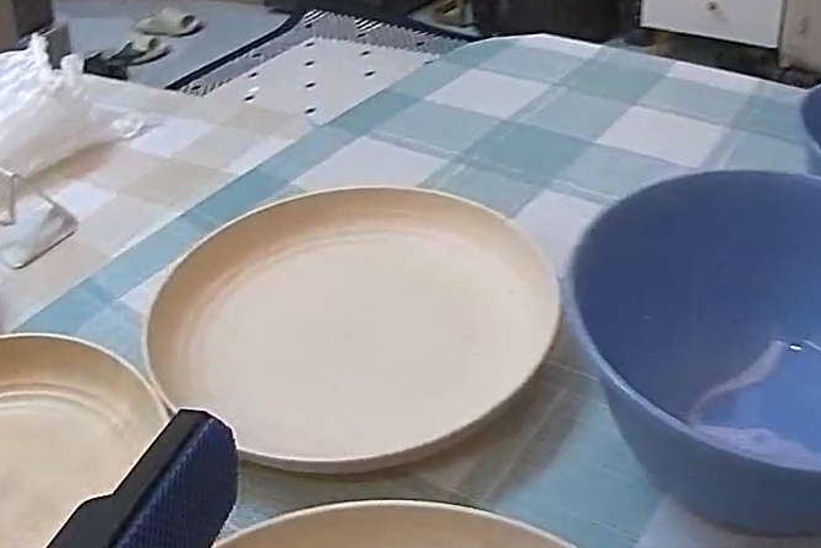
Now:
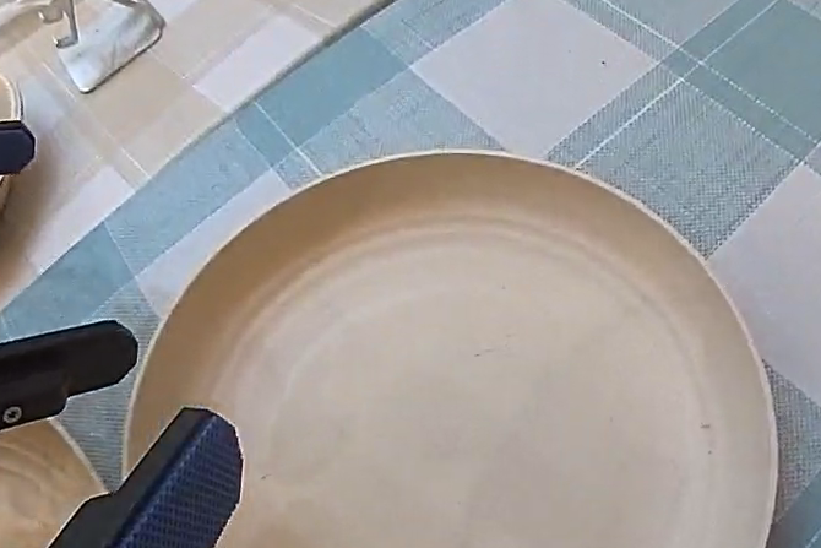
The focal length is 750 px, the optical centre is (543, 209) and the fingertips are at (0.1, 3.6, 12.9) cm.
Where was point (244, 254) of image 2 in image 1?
[192, 277]
